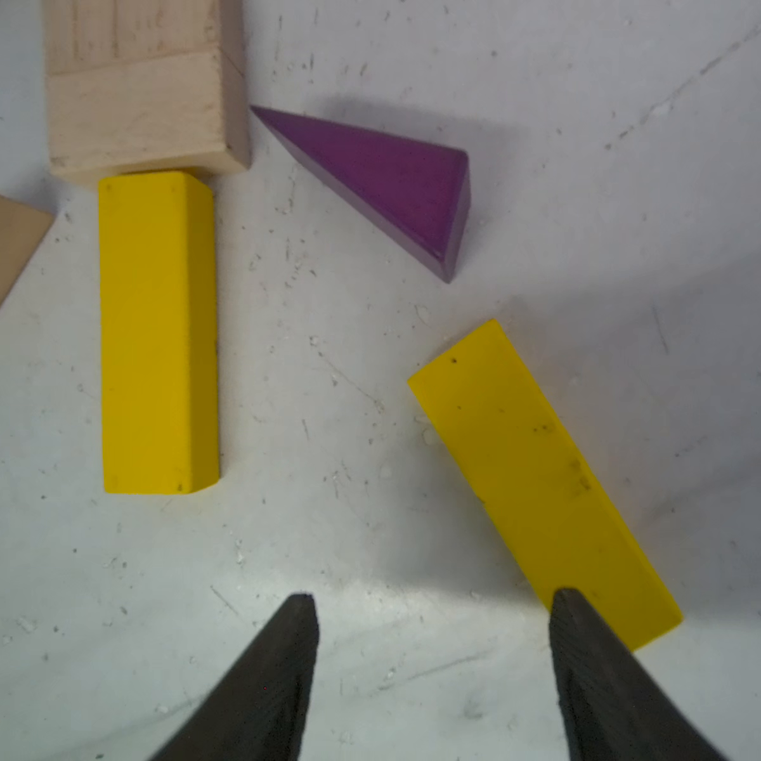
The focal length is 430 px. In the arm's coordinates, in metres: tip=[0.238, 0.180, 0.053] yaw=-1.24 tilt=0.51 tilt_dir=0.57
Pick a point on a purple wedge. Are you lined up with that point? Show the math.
Purple wedge: at (387, 177)
Where the gripper would land: (450, 546)
Offset right in the image ≈ -0.013 m
Offset up in the image ≈ 0.098 m
Image right, in the arm's axes = (cos(yaw), sin(yaw)) = (cos(-1.24), sin(-1.24)) = (0.325, -0.946)
Image up, in the arm's axes = (-sin(yaw), cos(yaw)) = (0.946, 0.325)
Move = offset right × image right + offset up × image up = -0.013 × (0.325, -0.946) + 0.098 × (0.946, 0.325) = (0.088, 0.044) m
Target = tip + move = (0.238, 0.180) + (0.088, 0.044) = (0.326, 0.224) m
Length of the move = √(0.088² + 0.044²) = 0.098 m
Lined up (within 0.02 m)? 0.098 ≥ 0.02, so no
